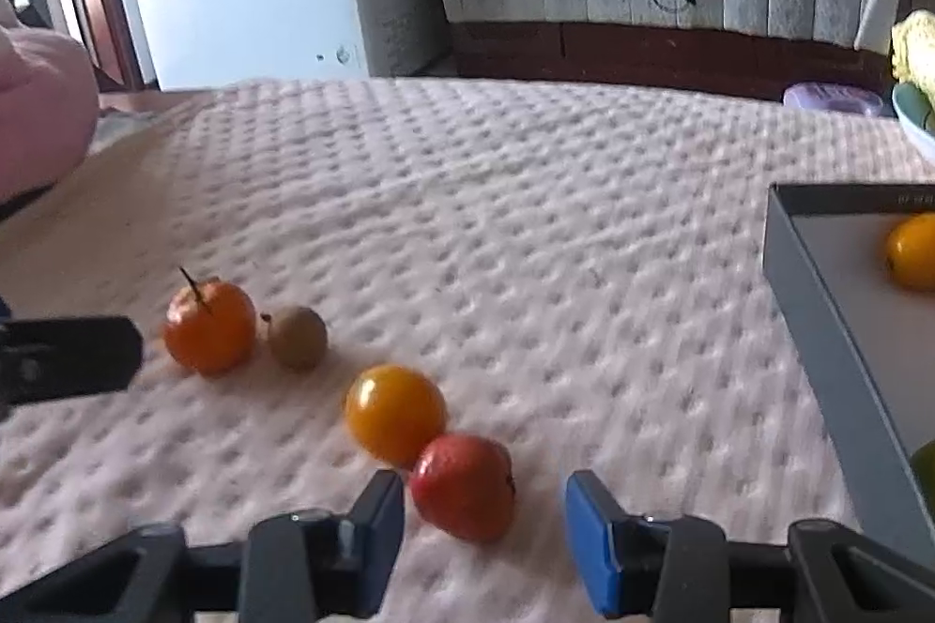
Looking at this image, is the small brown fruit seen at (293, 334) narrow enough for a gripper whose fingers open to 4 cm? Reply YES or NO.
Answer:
YES
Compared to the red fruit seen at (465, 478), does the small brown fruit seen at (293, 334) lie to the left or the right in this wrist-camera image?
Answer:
left
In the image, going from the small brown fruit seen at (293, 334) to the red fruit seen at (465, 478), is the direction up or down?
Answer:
down
